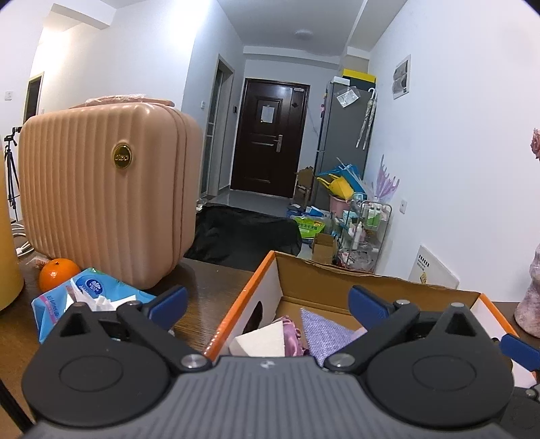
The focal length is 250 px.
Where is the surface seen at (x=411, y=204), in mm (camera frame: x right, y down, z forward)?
(916, -136, 1430)

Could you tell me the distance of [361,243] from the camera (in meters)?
1.87

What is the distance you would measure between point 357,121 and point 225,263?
7.615 feet

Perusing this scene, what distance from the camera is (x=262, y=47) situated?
141.52 inches

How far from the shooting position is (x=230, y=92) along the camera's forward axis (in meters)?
3.54

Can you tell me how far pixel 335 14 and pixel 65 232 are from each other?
332.7 centimetres

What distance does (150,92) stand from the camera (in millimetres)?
2193

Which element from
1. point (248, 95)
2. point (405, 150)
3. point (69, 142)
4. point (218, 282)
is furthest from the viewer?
point (248, 95)

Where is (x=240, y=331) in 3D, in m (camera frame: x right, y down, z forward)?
(-0.024, 0.089, 0.200)

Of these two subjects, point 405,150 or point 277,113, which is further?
point 277,113

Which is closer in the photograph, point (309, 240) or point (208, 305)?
point (208, 305)

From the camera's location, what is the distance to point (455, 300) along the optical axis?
280 mm

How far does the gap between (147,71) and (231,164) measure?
8.526 feet

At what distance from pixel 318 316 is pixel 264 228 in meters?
0.84

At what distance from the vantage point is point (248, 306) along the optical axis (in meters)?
0.23

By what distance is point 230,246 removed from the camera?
3.495 ft

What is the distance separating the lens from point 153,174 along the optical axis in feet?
0.80

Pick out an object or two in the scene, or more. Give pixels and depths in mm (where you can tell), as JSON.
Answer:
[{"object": "orange", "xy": [57, 270], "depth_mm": 218}, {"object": "pink cloth", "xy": [291, 334], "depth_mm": 199}, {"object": "pink ribbed case", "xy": [104, 188], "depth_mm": 244}, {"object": "white sponge", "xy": [260, 341], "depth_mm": 169}, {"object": "open cardboard box", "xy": [337, 275], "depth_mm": 317}, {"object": "blue tissue pack", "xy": [84, 298]}]
